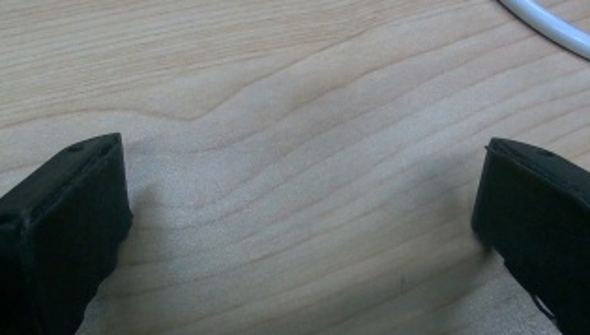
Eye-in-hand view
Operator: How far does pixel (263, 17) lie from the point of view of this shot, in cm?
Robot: I'd say 12.7 centimetres.
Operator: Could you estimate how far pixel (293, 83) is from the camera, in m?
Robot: About 0.118 metres.
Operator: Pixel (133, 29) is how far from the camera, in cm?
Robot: It's about 12.2 centimetres away.
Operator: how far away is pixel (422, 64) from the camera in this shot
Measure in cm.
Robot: Pixel (422, 64) sits about 12.3 centimetres away.
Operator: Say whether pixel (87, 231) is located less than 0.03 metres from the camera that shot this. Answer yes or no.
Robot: No
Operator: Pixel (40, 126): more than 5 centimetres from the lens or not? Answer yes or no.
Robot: Yes
